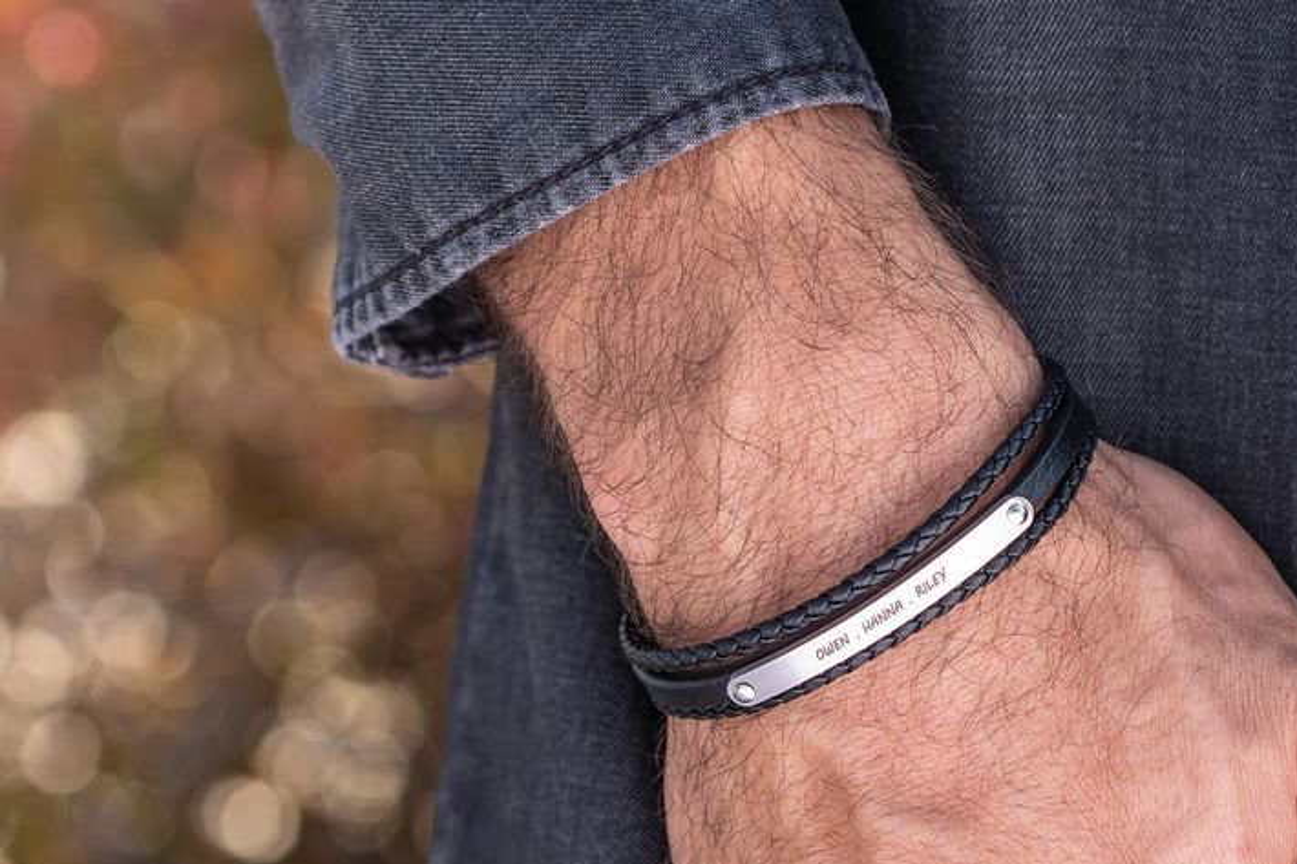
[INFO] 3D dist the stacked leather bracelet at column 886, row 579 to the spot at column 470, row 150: 8.6 centimetres
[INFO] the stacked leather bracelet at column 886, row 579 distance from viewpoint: 34.7 centimetres
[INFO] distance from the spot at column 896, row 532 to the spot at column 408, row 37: 10.0 centimetres
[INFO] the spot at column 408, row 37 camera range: 35.9 centimetres
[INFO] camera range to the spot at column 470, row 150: 35.7 centimetres
